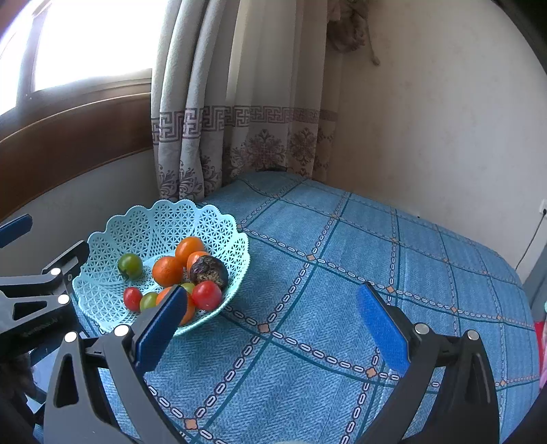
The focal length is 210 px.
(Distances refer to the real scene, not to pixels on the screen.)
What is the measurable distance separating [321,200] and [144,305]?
1.265 feet

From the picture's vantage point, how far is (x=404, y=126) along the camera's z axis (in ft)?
2.668

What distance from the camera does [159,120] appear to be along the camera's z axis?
26.5 cm

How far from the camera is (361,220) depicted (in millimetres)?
395

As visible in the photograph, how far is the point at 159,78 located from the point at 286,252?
0.344 meters

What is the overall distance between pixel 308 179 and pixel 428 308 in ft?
1.434

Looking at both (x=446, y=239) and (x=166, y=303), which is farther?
(x=446, y=239)

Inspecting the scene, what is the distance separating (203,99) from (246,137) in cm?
18.9

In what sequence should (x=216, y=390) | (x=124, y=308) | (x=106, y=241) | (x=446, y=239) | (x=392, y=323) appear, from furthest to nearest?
1. (x=446, y=239)
2. (x=106, y=241)
3. (x=124, y=308)
4. (x=216, y=390)
5. (x=392, y=323)

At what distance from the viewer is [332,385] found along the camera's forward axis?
155 mm

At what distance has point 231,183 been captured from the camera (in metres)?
0.438

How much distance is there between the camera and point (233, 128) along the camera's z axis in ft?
1.382

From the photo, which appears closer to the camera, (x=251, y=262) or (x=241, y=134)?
(x=251, y=262)

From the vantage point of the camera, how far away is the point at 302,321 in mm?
215

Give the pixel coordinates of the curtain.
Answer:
[204, 136]

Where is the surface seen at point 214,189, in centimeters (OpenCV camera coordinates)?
(-11.6, -7.5, 41.6)

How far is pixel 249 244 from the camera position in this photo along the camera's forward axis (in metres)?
0.311

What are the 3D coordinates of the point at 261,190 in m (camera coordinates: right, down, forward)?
(-0.022, -0.076, 0.451)
